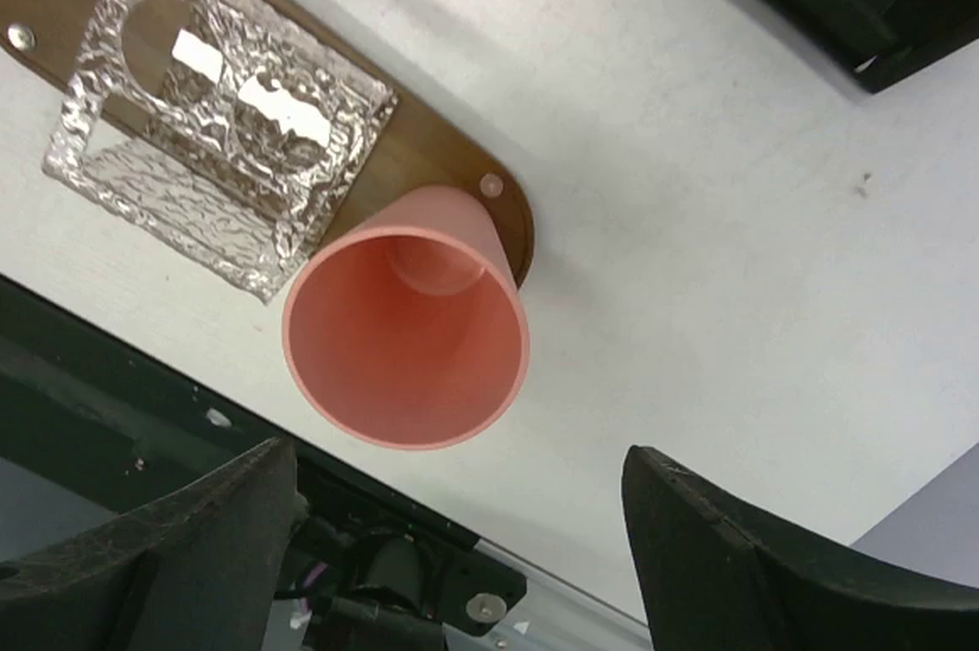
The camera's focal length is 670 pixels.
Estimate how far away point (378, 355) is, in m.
0.295
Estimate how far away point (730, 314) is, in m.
0.388
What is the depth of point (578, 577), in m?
0.491
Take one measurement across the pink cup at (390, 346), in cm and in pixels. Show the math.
True size ≈ 8.8 cm
Edges: (309, 399), (509, 270)
Size in the image = √((509 - 309)² + (399 - 270)²) = 238 px
